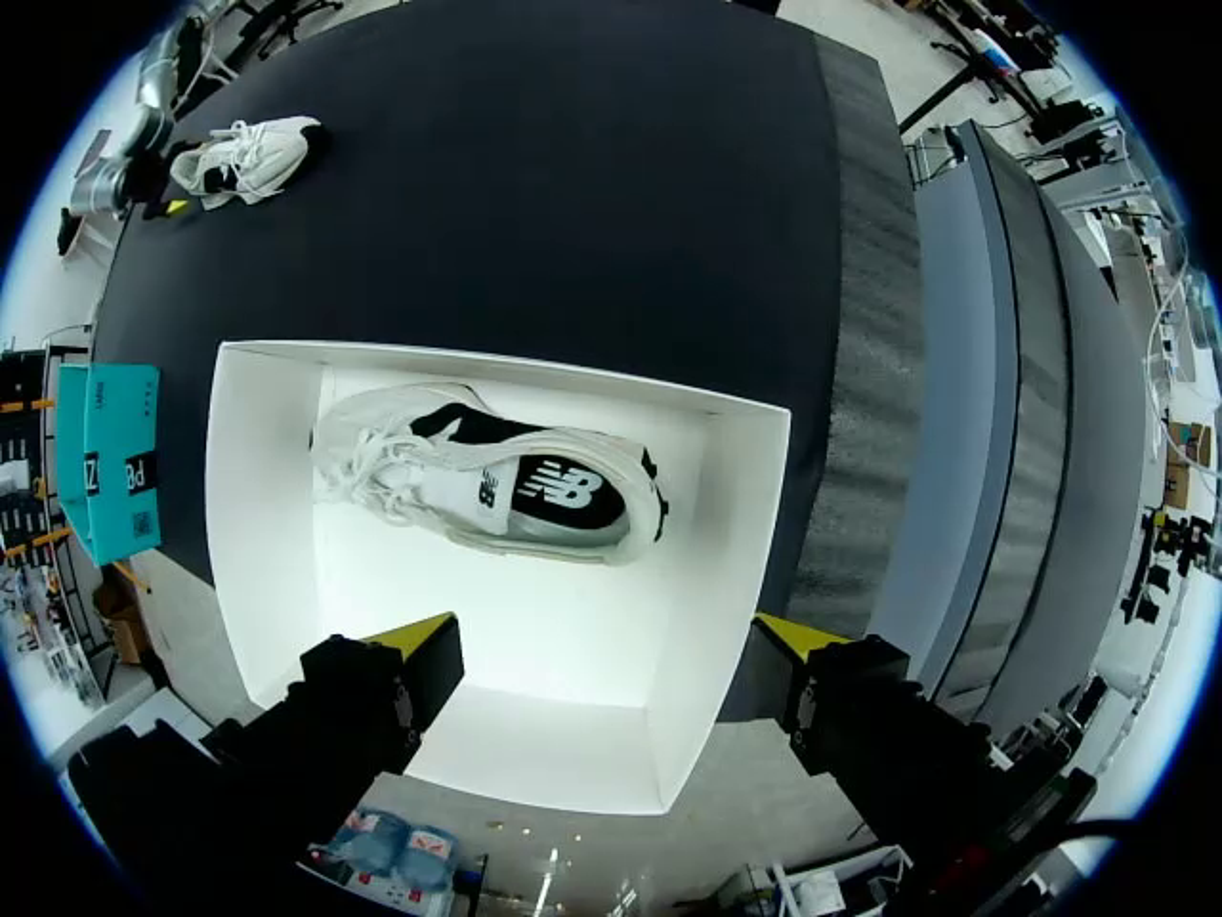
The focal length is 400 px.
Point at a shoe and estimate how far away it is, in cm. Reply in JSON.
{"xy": [426, 457], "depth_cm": 24.3}
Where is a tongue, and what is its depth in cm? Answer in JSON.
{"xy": [478, 497], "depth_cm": 24.6}
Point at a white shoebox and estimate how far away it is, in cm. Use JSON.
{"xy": [600, 667], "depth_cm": 35.1}
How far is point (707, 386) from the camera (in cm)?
32.7
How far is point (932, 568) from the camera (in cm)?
36.7
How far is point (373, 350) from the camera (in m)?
0.190
